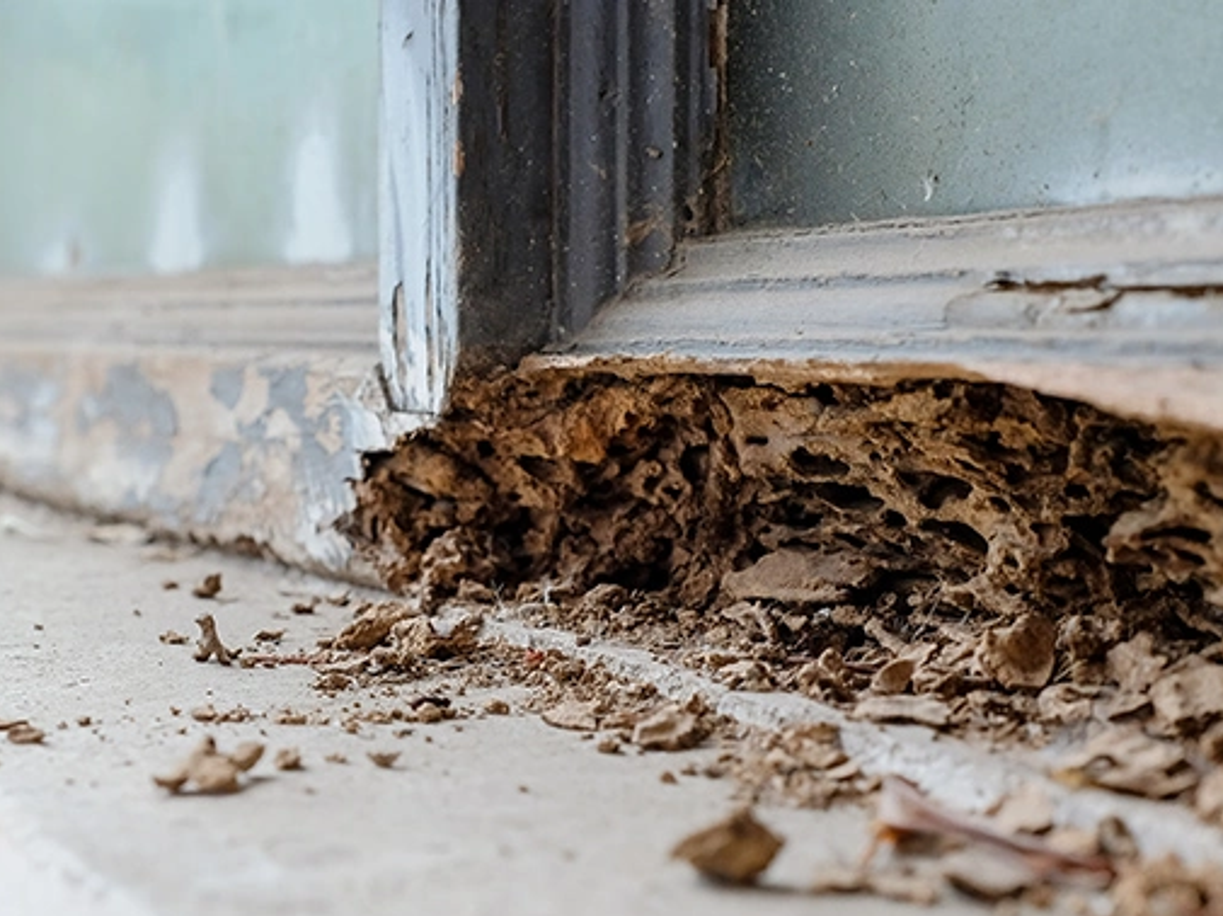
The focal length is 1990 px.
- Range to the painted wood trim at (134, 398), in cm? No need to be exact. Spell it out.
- fifty-eight centimetres
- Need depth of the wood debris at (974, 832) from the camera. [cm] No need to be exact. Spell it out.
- twenty-eight centimetres
